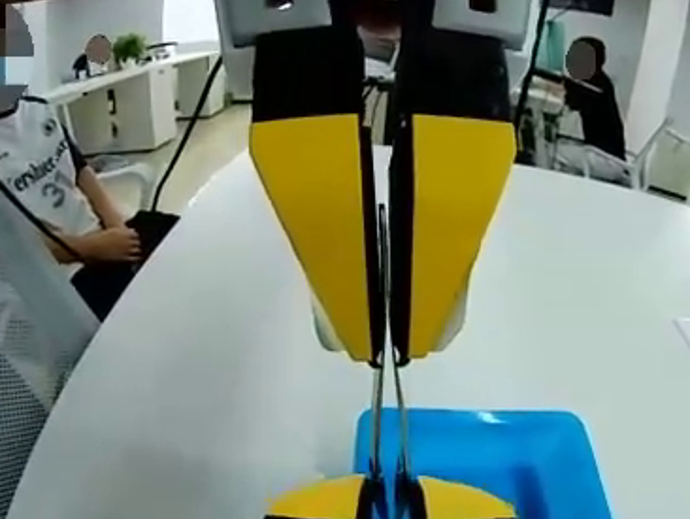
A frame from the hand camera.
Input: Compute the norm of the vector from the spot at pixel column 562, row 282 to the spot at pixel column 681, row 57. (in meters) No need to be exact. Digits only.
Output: 4.09
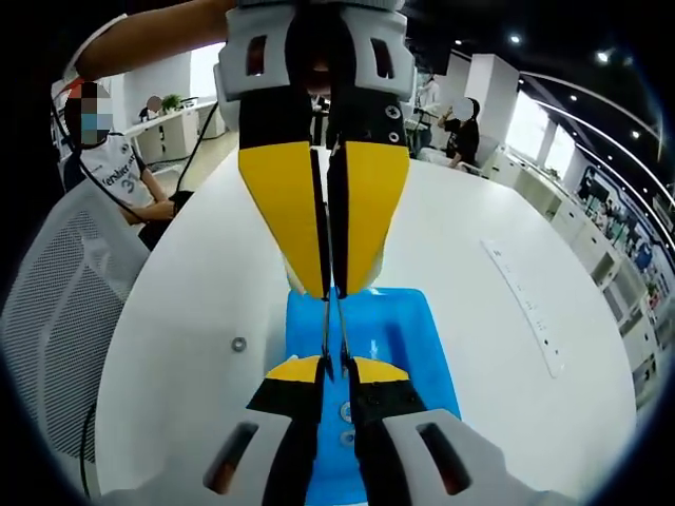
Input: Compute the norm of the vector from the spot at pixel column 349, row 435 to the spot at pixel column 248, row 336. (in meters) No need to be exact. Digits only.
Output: 0.13
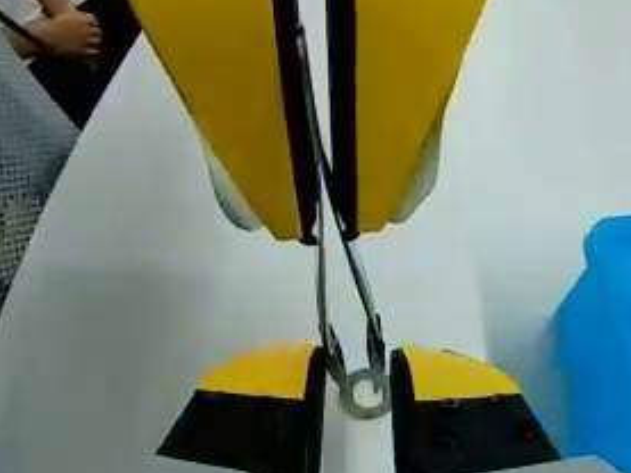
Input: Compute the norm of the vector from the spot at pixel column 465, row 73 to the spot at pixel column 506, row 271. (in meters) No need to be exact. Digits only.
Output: 0.14
